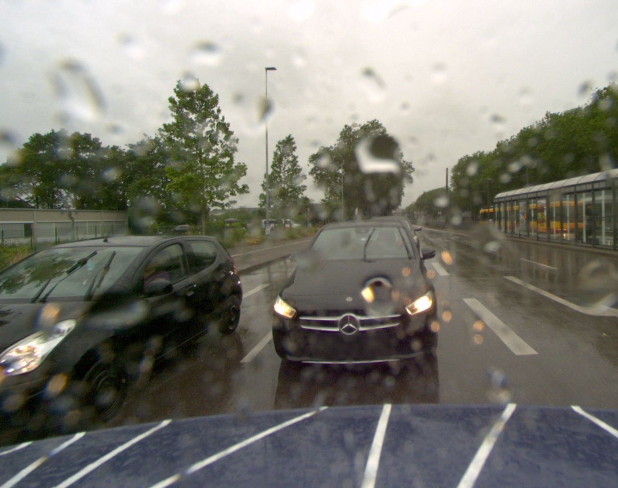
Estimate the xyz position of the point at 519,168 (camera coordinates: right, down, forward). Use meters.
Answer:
(37.84, -13.39, 58.81)

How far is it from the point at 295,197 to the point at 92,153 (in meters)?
55.1

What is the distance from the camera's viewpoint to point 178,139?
19865mm

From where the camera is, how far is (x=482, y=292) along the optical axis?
24.7 feet

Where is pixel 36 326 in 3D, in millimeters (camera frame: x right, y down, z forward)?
(-2035, 624, 3456)

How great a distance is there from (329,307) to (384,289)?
683 millimetres

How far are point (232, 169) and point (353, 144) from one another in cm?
3640

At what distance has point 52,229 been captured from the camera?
5062cm

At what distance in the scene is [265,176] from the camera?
3135 cm

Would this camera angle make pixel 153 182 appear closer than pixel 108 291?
No

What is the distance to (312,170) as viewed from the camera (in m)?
65.9

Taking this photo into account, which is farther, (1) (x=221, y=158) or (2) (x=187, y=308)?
(1) (x=221, y=158)

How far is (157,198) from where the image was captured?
61.8 m

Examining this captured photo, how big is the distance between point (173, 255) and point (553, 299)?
6.50 m

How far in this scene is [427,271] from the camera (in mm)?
4529

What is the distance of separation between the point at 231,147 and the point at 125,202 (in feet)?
180

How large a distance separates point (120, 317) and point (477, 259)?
39.9 ft

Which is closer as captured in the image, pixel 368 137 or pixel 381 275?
pixel 381 275

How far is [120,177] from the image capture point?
209 ft

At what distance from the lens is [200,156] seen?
20.0 m

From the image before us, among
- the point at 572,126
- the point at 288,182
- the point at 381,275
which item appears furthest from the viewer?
the point at 572,126

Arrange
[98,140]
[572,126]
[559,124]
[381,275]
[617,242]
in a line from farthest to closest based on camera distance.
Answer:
[98,140] > [559,124] > [572,126] > [617,242] > [381,275]

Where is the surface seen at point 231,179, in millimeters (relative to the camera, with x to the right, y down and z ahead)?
(-3509, -3207, 19092)
